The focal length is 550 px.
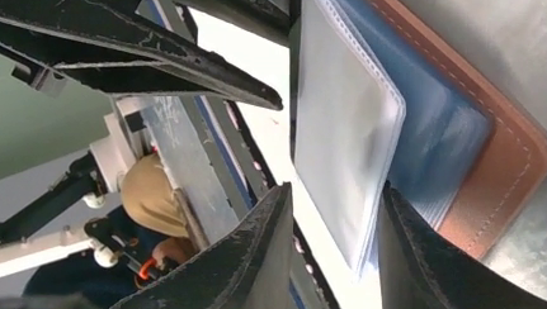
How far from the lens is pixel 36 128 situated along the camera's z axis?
6.173 ft

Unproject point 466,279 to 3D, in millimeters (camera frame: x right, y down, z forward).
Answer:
(30, 19, 82)

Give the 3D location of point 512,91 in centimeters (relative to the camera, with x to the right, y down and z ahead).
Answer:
(4.9, -1.3, 10.6)

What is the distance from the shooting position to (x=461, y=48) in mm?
116

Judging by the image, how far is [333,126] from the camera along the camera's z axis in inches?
6.30

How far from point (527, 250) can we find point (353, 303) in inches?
6.16

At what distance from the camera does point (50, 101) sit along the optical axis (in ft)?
5.92

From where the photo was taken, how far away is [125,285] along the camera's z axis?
1.19 metres

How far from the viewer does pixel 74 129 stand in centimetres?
196.9

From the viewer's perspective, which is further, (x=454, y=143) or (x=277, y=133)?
(x=277, y=133)

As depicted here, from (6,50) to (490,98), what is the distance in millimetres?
157

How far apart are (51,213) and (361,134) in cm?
105.0

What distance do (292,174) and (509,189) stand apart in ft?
0.55

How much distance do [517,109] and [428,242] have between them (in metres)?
0.03

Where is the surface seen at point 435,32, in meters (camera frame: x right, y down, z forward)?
(0.037, -0.028, 0.122)

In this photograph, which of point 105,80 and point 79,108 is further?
point 79,108

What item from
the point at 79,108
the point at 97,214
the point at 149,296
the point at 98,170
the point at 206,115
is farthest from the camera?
the point at 79,108

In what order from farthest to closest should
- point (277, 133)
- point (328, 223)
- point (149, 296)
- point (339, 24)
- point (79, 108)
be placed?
1. point (79, 108)
2. point (277, 133)
3. point (328, 223)
4. point (339, 24)
5. point (149, 296)

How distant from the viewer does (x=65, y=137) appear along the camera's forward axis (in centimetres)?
197.4

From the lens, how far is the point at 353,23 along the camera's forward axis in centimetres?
13.4

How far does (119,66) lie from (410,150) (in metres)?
0.12

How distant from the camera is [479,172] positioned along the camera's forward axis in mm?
122

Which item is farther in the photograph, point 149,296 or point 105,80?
point 105,80
